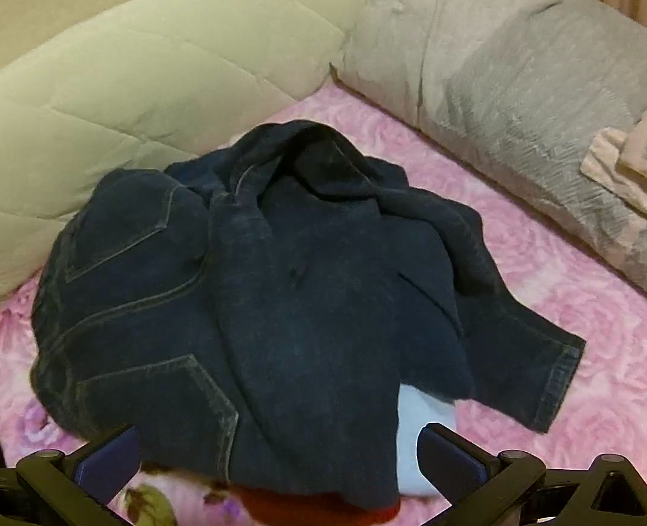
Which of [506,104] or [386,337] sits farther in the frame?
[506,104]

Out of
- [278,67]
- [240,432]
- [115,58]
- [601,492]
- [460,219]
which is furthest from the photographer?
[278,67]

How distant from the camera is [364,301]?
360 millimetres

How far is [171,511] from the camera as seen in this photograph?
0.362 metres

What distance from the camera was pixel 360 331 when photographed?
34.7 cm

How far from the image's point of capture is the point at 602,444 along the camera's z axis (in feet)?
1.194

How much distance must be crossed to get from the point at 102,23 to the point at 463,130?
570 millimetres

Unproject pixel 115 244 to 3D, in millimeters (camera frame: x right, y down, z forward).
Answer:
(-192, -21, 385)

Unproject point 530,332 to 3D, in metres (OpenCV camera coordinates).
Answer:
(0.220, 0.067, 0.432)

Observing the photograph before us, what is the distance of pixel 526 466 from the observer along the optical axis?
82mm

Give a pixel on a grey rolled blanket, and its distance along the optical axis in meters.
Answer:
(515, 85), 0.543 meters

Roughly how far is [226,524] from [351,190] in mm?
335

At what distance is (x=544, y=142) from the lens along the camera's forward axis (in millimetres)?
504

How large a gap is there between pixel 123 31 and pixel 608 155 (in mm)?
693

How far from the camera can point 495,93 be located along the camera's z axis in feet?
1.815

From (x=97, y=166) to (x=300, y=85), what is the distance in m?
0.390

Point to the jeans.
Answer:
[275,313]

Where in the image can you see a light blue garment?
(410, 444)

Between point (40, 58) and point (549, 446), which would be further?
point (40, 58)

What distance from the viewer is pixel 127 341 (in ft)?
1.060
